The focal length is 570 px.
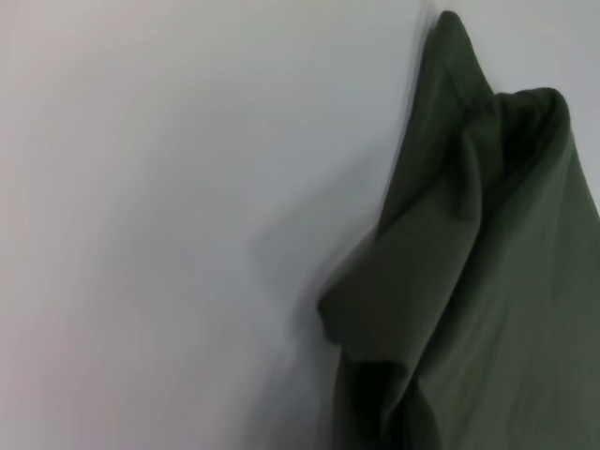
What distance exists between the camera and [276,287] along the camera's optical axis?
0.17 metres

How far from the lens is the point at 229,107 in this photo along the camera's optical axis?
15.5cm

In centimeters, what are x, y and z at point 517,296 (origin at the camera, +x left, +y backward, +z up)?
(-9.1, -23.5, -2.8)

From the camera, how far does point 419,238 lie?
193mm

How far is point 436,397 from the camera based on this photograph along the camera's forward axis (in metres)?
0.19

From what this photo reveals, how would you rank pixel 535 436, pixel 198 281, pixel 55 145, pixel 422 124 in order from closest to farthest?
pixel 55 145, pixel 198 281, pixel 422 124, pixel 535 436

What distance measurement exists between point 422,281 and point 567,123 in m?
0.11

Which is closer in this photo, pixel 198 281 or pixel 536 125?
pixel 198 281

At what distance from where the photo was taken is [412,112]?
0.735ft

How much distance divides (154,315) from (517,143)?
0.17m

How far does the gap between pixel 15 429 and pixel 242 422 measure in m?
0.06

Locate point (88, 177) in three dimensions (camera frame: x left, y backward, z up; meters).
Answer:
(0.045, -0.126, 0.011)

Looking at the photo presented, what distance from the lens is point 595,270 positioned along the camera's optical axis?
306mm

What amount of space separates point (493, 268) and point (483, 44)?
120 mm

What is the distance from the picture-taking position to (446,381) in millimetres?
193

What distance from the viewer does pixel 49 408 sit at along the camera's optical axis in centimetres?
12.0

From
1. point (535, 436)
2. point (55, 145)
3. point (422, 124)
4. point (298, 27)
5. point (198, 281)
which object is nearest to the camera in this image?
point (55, 145)

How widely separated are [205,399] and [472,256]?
0.350 feet

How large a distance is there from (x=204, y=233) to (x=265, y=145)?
0.111 ft

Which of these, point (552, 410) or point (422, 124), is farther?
point (552, 410)

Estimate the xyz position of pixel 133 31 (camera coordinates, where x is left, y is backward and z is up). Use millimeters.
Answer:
(37, -134, 46)

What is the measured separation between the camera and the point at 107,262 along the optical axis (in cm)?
12.9

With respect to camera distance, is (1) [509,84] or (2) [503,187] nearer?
(2) [503,187]
